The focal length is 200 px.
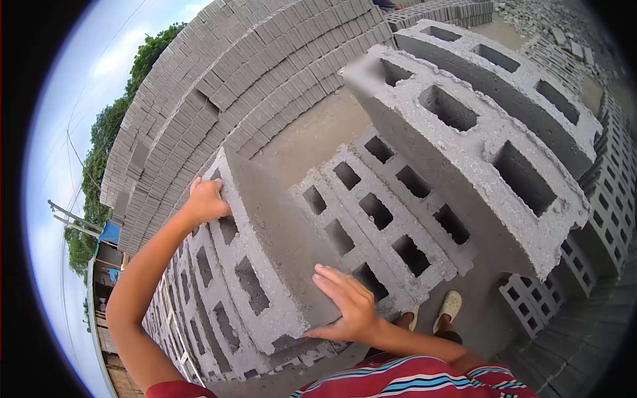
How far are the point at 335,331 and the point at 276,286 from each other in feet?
0.340

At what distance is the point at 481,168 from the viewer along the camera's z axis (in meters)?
0.158

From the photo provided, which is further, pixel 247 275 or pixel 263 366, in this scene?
pixel 247 275

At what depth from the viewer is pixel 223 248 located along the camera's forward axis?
0.269 metres

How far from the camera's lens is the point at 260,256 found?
225 mm

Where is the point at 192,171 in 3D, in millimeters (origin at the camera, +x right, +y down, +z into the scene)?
(-1870, -396, 2057)

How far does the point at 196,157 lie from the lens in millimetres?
1893

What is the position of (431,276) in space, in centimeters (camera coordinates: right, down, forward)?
(16.0, 13.1, 32.0)

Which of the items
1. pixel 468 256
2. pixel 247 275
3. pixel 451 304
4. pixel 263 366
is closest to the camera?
pixel 263 366

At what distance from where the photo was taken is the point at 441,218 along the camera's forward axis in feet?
1.142

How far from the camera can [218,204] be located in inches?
10.93

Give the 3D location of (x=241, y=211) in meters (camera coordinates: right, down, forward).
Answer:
(-0.143, 0.012, 0.268)

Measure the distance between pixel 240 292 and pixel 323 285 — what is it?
0.111 meters

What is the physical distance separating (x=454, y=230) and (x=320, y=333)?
283 millimetres

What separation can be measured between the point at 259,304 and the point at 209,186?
201mm

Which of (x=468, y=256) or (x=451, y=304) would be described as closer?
(x=468, y=256)

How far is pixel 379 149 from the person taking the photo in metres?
0.463

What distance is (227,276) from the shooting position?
247mm

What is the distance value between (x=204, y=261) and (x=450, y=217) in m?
0.470

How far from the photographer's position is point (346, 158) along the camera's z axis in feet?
1.590

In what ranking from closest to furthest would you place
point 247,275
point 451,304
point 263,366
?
1. point 263,366
2. point 247,275
3. point 451,304

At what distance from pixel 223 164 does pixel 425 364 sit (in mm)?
465
